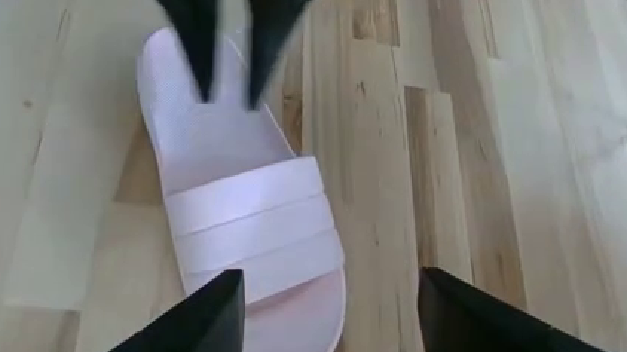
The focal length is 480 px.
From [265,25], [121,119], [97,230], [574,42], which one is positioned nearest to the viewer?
[265,25]

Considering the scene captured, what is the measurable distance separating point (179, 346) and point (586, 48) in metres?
0.546

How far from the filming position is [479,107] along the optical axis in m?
0.428

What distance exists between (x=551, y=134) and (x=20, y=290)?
43.0 centimetres

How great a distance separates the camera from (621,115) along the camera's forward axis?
475 millimetres

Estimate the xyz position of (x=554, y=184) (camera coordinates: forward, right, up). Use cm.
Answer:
(41.6, 20.4, -0.8)

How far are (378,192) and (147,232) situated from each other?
167 mm

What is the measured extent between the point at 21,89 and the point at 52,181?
7.2cm

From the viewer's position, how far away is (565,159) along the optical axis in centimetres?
43.0

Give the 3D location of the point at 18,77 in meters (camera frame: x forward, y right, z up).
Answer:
(0.321, -0.200, 0.066)

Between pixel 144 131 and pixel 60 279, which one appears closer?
pixel 60 279

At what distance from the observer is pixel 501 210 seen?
0.388m

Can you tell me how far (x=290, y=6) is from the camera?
0.260m

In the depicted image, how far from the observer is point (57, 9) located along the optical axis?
0.352 m

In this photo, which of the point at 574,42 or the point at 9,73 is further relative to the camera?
the point at 574,42

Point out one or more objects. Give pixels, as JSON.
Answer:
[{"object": "slide", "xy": [245, 259]}]

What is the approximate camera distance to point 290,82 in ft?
1.256

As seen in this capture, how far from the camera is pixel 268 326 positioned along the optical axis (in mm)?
291
